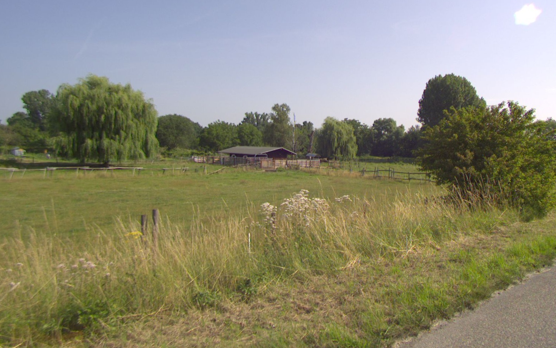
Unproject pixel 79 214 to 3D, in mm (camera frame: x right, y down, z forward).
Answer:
(-9705, 1876, 19360)

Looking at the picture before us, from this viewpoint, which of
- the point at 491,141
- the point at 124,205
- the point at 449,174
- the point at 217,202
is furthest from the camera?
the point at 217,202

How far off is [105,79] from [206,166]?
1960 centimetres

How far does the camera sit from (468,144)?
39.7ft

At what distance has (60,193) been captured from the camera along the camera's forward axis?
2833 cm

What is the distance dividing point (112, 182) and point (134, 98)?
25.3 m

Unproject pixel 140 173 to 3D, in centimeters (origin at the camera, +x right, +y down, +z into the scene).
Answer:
(-1664, -5, 4748)

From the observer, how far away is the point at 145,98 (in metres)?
59.6

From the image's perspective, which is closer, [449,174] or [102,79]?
[449,174]

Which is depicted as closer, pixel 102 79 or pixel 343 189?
pixel 343 189

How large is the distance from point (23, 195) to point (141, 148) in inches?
1389

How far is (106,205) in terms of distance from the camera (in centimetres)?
2221

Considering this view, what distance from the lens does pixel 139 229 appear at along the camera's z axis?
15.4 metres

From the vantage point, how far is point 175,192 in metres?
29.8

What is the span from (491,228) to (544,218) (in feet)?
10.6

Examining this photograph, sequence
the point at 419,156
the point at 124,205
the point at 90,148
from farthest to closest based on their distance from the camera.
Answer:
the point at 90,148 > the point at 124,205 > the point at 419,156

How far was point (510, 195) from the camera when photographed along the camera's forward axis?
11.2 metres

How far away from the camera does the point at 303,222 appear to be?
49.8 ft

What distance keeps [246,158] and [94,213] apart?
46.8m

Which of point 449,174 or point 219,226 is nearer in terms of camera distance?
point 449,174

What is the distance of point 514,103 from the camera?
13.1m

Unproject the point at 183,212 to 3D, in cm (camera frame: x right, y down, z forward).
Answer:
(-485, 190, 1997)

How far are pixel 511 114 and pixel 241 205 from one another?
14666 millimetres
